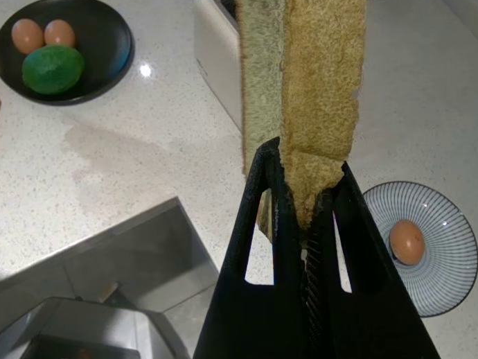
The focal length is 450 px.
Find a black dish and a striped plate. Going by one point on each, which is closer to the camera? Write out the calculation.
Black dish: at (105, 47), depth ≈ 69.4 cm
Striped plate: at (438, 279), depth ≈ 58.9 cm
Comparison: 58.9 < 69.4
Closer: striped plate
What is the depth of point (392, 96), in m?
0.714
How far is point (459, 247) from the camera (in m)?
0.603
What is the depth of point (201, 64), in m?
0.642
